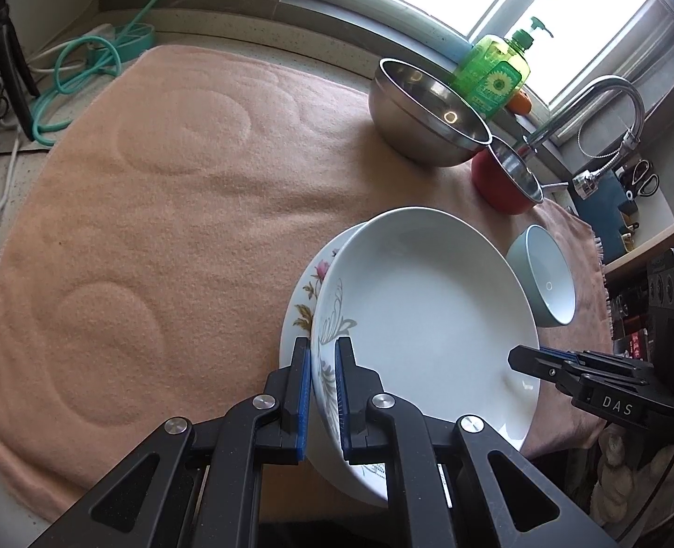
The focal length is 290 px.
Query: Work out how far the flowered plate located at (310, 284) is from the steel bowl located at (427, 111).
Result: Roughly 17.7 centimeters.
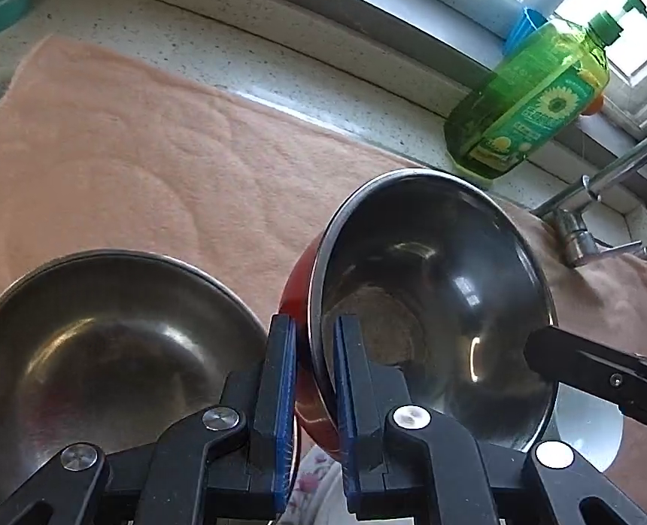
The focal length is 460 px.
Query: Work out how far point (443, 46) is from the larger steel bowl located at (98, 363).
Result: Roughly 46.7 centimeters.
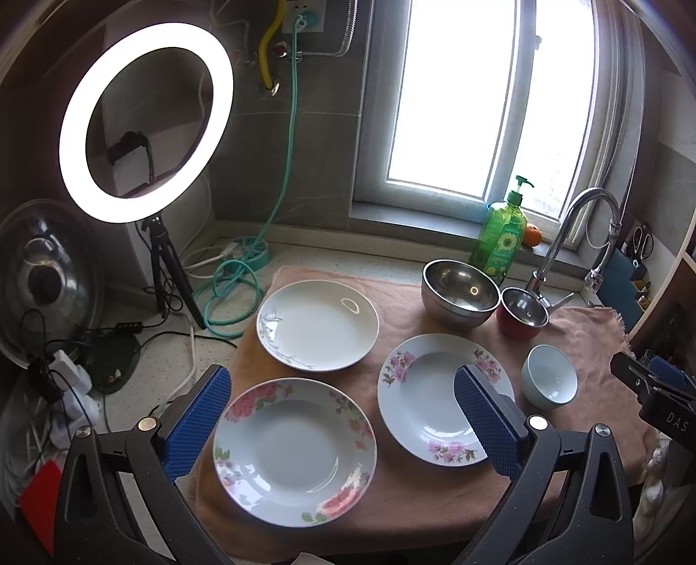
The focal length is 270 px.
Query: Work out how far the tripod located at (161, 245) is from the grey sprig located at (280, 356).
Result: Roughly 25.5 centimeters.
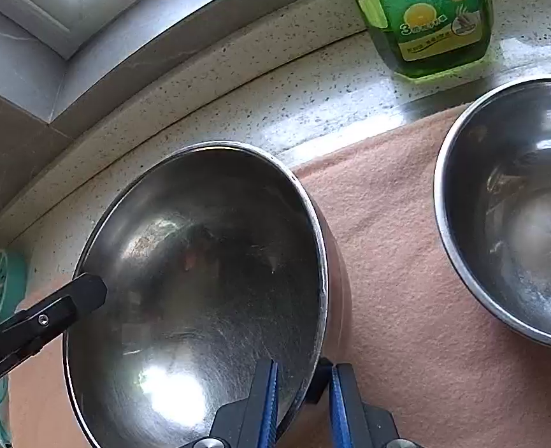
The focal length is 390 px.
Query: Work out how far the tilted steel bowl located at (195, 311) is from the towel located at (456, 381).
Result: Roughly 12.6 centimeters.
